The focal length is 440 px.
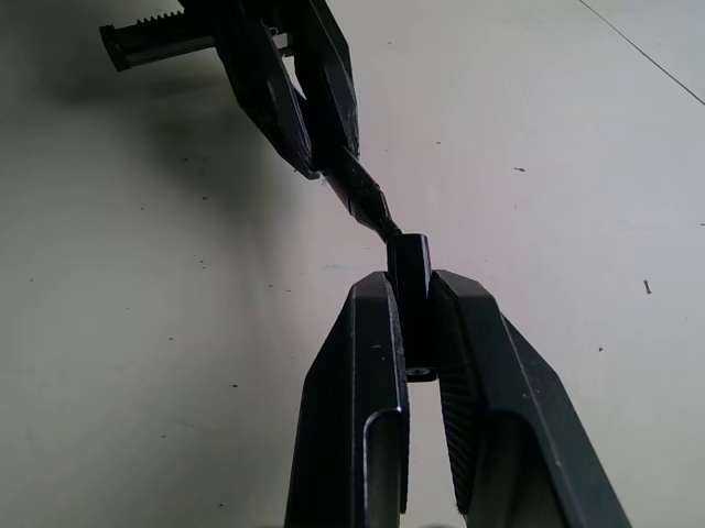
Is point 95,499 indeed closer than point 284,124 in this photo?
Yes

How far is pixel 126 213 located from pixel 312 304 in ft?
0.25

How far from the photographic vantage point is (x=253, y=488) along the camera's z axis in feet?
0.35

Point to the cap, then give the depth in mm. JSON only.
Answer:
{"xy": [410, 274], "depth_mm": 97}

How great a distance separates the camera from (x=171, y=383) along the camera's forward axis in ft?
0.40

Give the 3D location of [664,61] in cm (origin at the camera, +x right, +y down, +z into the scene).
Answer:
(19.7, -12.6, 26.5)

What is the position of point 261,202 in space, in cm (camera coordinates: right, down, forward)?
(-3.2, -2.3, 16.3)

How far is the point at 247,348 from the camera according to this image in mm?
130

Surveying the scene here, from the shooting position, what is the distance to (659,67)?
0.26 meters

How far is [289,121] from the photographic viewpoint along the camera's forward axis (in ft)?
0.46

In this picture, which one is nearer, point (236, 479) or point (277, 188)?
point (236, 479)

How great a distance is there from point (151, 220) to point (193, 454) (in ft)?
0.28

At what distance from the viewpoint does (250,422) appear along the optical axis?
11.6cm

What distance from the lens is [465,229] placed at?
16.5cm

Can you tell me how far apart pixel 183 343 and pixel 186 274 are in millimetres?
25

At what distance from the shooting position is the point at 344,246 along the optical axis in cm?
15.4

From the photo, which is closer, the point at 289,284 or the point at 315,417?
the point at 315,417

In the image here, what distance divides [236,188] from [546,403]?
135mm
